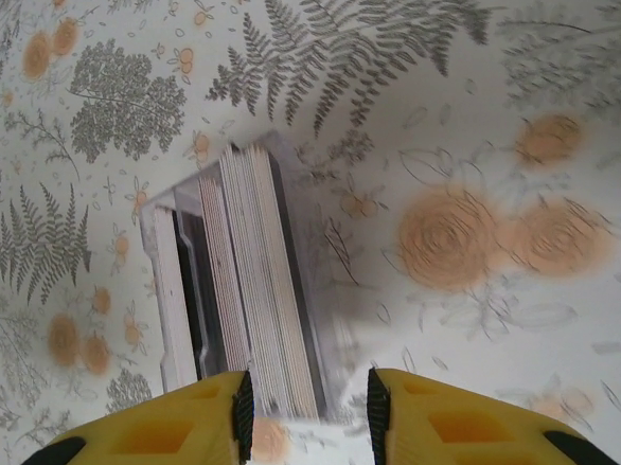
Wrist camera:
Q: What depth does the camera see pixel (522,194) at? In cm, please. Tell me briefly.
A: The z-distance from the camera to pixel (522,194) is 16.7 centimetres.
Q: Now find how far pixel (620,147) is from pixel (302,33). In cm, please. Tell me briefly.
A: Straight-line distance, pixel (302,33) to pixel (620,147): 15.6 centimetres.
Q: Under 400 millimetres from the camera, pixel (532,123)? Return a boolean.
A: True
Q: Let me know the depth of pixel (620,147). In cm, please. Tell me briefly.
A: In camera coordinates, pixel (620,147) has a depth of 15.2 centimetres.
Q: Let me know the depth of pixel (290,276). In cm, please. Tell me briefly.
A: The distance between the lens and pixel (290,276) is 12.5 centimetres.
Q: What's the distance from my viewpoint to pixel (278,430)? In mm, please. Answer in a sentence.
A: In this image, the depth of pixel (278,430) is roughly 218 millimetres.
